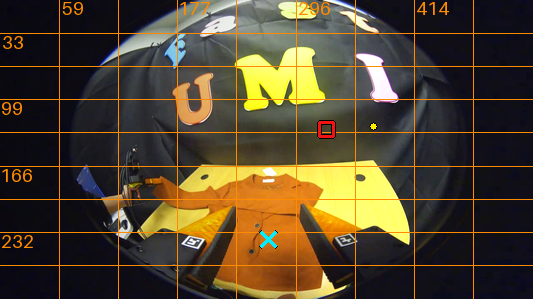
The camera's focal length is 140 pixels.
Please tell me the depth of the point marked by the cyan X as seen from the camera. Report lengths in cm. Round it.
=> 33 cm
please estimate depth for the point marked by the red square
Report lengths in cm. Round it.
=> 58 cm
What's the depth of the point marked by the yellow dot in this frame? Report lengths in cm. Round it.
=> 50 cm
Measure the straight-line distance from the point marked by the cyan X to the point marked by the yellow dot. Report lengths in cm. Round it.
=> 71 cm
